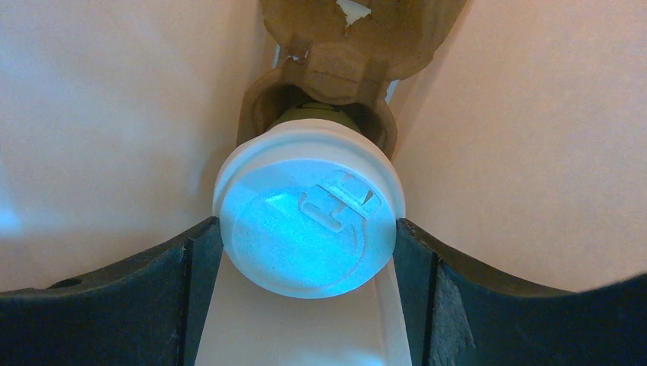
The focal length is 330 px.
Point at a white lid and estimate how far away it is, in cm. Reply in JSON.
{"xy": [308, 197], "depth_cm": 13.6}
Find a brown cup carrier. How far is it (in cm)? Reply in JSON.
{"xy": [342, 60], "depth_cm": 18.6}
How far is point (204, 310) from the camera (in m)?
0.12
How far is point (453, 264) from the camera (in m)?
0.09
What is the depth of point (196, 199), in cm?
25.8
